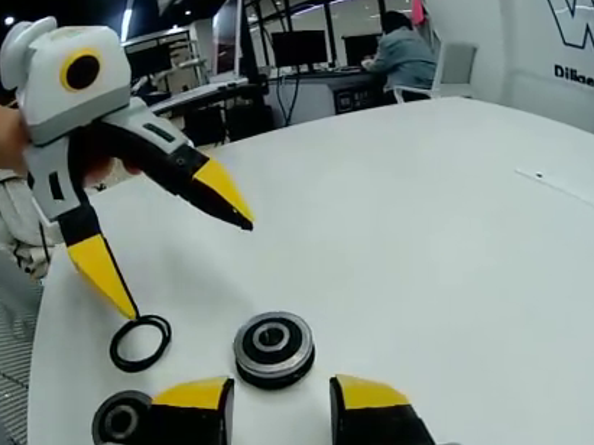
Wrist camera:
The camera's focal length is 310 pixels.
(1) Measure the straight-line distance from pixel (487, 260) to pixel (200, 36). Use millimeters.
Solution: 5608
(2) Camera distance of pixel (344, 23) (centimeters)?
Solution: 330.8
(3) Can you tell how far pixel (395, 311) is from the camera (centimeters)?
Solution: 17.7
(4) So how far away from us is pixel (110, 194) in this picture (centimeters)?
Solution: 44.8
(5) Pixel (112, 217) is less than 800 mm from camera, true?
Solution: Yes
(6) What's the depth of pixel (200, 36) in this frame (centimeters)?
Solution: 441.2
